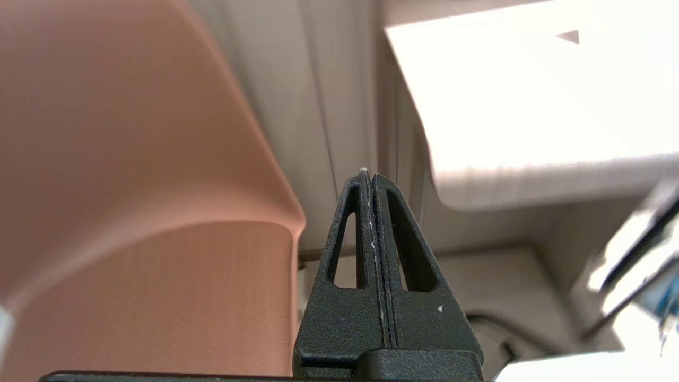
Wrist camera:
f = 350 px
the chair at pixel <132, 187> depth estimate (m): 0.618
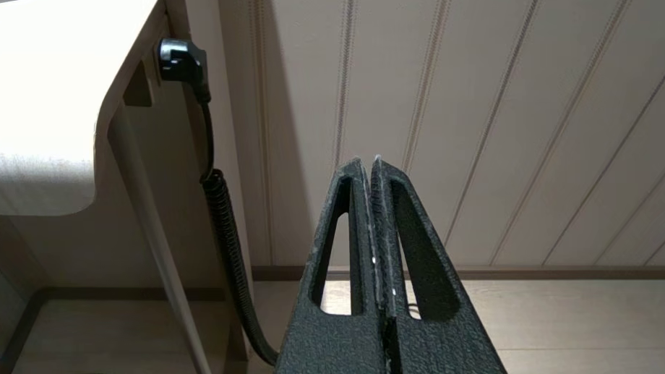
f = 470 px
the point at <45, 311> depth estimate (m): 1.114
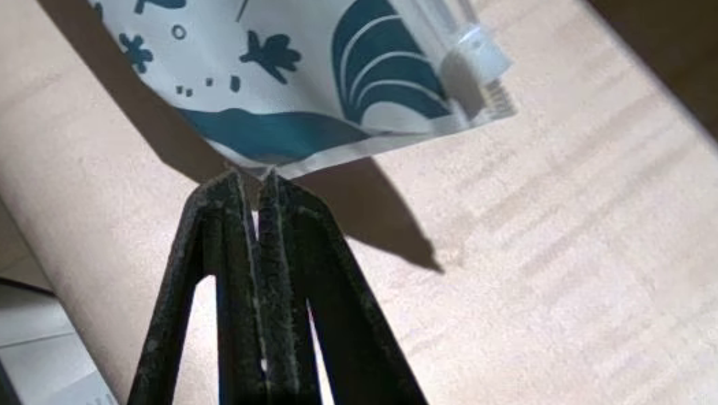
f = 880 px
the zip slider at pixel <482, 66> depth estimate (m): 0.186
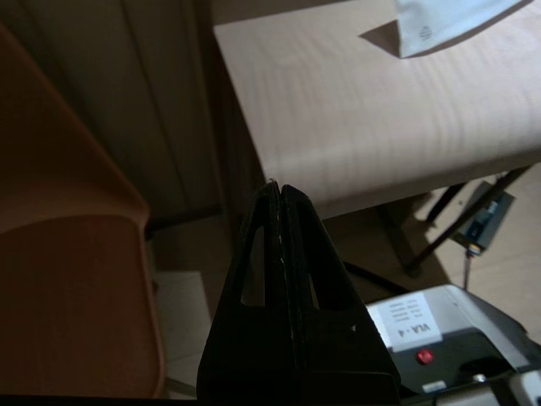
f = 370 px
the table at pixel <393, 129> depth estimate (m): 0.326
